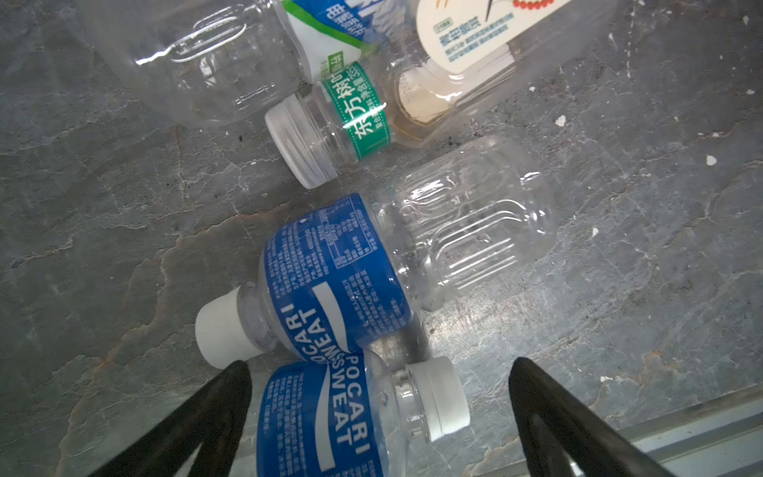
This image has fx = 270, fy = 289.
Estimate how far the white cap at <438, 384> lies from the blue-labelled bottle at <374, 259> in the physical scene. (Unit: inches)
2.7 inches
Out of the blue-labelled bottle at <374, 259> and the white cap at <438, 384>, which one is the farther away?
The white cap
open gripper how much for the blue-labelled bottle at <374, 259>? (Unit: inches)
2.3 inches
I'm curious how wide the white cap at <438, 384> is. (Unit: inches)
0.8 inches
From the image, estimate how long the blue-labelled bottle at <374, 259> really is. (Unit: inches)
8.1 inches
